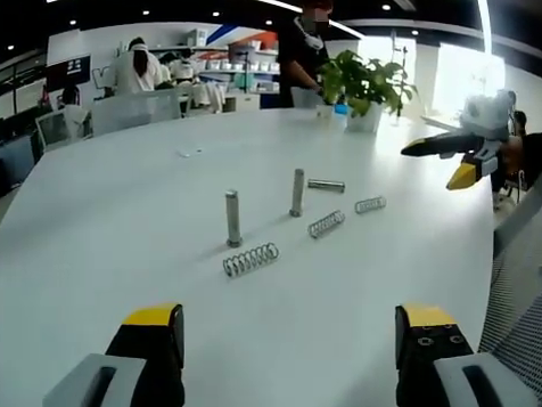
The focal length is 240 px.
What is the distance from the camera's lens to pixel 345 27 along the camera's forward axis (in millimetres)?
3780

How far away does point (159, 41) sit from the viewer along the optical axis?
3.036m

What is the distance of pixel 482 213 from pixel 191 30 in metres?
4.564

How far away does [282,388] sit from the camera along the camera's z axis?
0.382ft

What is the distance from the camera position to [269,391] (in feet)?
0.374

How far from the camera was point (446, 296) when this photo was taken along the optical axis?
0.174m

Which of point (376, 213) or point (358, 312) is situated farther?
point (376, 213)

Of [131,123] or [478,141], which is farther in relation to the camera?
[131,123]

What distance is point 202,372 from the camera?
122 millimetres

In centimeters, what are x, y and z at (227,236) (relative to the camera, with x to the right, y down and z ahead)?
(-4.8, 3.6, 25.9)

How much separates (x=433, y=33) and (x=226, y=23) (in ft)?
12.369

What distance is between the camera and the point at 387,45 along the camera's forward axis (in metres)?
3.513

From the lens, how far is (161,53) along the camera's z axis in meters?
2.996

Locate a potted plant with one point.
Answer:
(367, 82)

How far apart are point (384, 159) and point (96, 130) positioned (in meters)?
1.138

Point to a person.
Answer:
(306, 49)

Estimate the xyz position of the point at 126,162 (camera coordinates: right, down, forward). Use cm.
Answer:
(-33.6, -9.5, 48.2)

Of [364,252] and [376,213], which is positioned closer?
[364,252]

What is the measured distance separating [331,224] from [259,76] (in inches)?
162.46
